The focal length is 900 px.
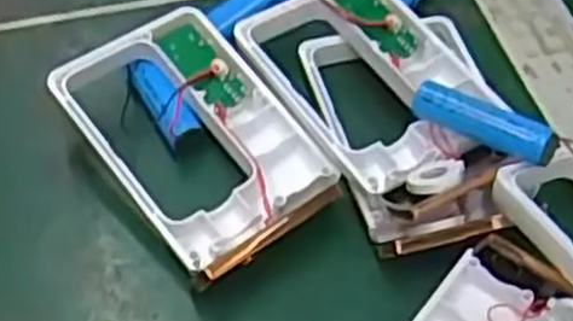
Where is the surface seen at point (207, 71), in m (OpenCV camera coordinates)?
(-0.030, -0.034, 0.348)

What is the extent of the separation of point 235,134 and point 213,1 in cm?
8.0

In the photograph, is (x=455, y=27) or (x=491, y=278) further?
(x=455, y=27)

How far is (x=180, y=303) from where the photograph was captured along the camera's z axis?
31.4 cm

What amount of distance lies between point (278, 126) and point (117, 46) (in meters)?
0.069

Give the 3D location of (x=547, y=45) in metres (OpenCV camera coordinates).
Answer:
(0.115, -0.051, 0.395)

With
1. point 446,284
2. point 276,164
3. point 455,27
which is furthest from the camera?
point 455,27

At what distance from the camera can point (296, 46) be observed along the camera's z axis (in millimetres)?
374

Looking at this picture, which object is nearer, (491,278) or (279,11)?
(491,278)

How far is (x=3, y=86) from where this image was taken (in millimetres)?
368

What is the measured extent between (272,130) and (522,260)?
10.6 centimetres

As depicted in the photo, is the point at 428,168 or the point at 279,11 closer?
the point at 428,168

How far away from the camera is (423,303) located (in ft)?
0.986

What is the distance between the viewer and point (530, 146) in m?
0.308

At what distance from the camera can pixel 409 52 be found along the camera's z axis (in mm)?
357

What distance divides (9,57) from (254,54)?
105 mm

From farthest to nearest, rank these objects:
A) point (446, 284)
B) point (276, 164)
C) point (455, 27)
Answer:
point (455, 27) > point (276, 164) > point (446, 284)

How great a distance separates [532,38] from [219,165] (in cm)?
15.6

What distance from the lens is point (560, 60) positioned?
0.390 m

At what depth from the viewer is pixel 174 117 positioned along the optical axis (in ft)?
1.115

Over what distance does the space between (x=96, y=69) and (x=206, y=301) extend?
9.9 centimetres

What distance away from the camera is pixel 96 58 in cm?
34.6

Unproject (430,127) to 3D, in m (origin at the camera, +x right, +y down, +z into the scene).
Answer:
(0.053, -0.012, 0.330)
